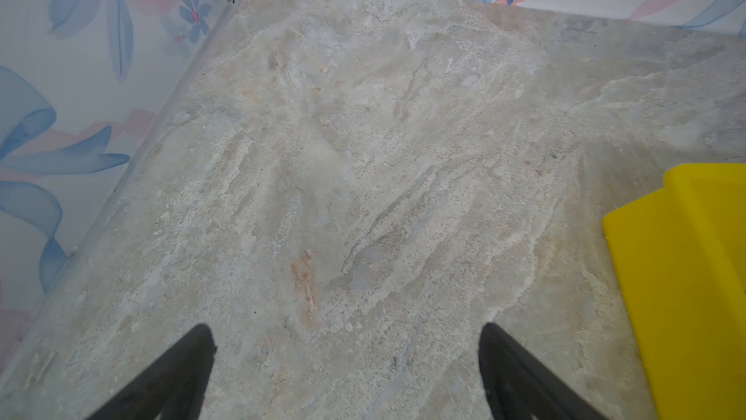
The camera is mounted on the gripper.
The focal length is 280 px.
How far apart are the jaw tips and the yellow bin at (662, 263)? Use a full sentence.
The gap between the jaw tips and the yellow bin at (662, 263) is about 24.5 cm.

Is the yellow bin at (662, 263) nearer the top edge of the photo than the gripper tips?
Yes.

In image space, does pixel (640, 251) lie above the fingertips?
Yes.

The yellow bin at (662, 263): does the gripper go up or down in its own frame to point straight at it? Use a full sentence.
In the gripper's own frame, pointing straight at the yellow bin at (662, 263) requires the gripper to move down.

